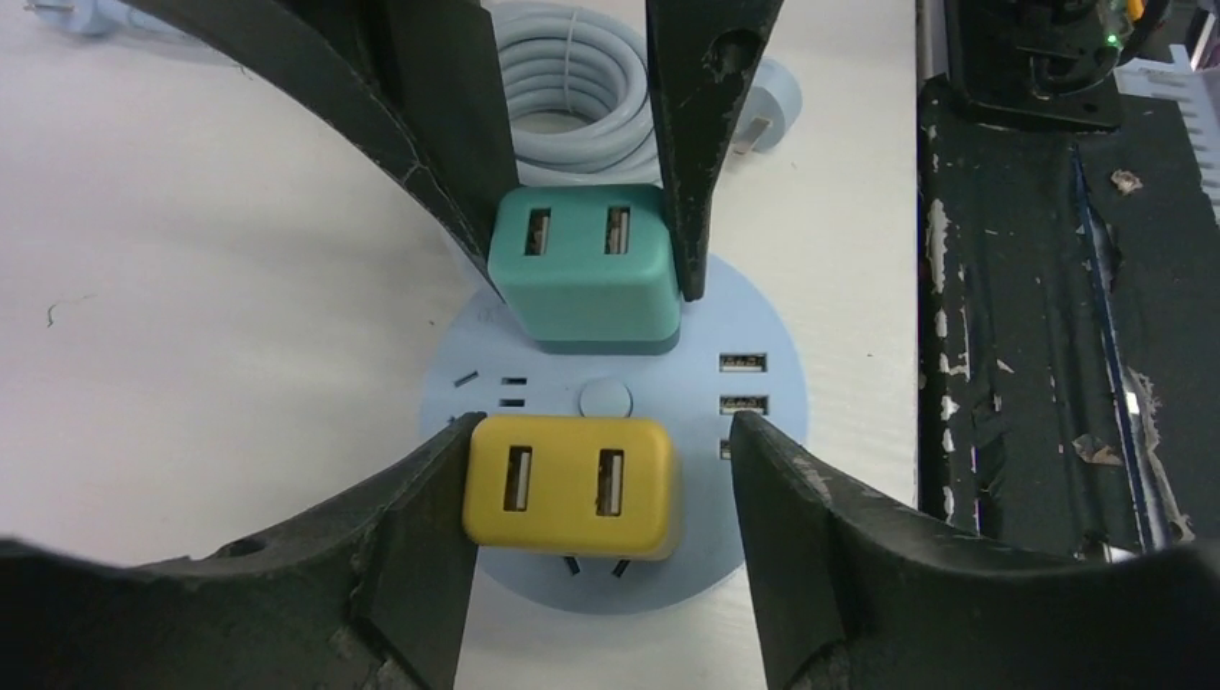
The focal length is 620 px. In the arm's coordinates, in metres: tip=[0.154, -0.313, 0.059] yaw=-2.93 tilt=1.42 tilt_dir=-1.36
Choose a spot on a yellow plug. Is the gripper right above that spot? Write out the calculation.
Yellow plug: at (573, 480)
Where the gripper would land: (615, 491)
Gap right in the picture: about -0.007 m
Gap up in the picture: about -0.022 m
Picture right, in the arm's axes = (cos(yaw), sin(yaw)) = (cos(-2.93), sin(-2.93)) = (-0.978, -0.210)
Picture up, in the arm's axes = (-sin(yaw), cos(yaw)) = (0.210, -0.978)
Move = gap right * picture right + gap up * picture up = -0.007 * (-0.978, -0.210) + (-0.022) * (0.210, -0.978) = (0.002, 0.023) m
Goal = tip + move = (0.154, -0.313) + (0.002, 0.023) = (0.156, -0.290) m
Distance to move = sqrt(0.002^2 + 0.023^2) = 0.023 m
Lined up (within 0.02 m)? 0.023 >= 0.02, so no
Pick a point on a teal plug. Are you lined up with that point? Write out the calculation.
Teal plug: at (581, 250)
Where the gripper would land: (615, 491)
Gap right in the picture: about -0.006 m
Gap up in the picture: about 0.026 m
Picture right, in the arm's axes = (cos(yaw), sin(yaw)) = (cos(-2.93), sin(-2.93)) = (-0.978, -0.210)
Picture up, in the arm's axes = (-sin(yaw), cos(yaw)) = (0.210, -0.978)
Move = gap right * picture right + gap up * picture up = -0.006 * (-0.978, -0.210) + 0.026 * (0.210, -0.978) = (0.011, -0.024) m
Goal = tip + move = (0.154, -0.313) + (0.011, -0.024) = (0.165, -0.337) m
Distance to move = sqrt(0.011^2 + (-0.024)^2) = 0.026 m
Lined up (within 0.02 m)? 0.026 >= 0.02, so no
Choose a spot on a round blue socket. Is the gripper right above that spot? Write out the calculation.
Round blue socket: at (730, 367)
Where the gripper would land: (615, 491)
Gap right in the picture: about 0.032 m
Gap up in the picture: about 0.022 m
Picture right, in the arm's axes = (cos(yaw), sin(yaw)) = (cos(-2.93), sin(-2.93)) = (-0.978, -0.210)
Picture up, in the arm's axes = (-sin(yaw), cos(yaw)) = (0.210, -0.978)
Move = gap right * picture right + gap up * picture up = 0.032 * (-0.978, -0.210) + 0.022 * (0.210, -0.978) = (-0.027, -0.028) m
Goal = tip + move = (0.154, -0.313) + (-0.027, -0.028) = (0.127, -0.341) m
Distance to move = sqrt((-0.027)^2 + (-0.028)^2) = 0.039 m
Lined up (within 0.02 m)? 0.039 >= 0.02, so no
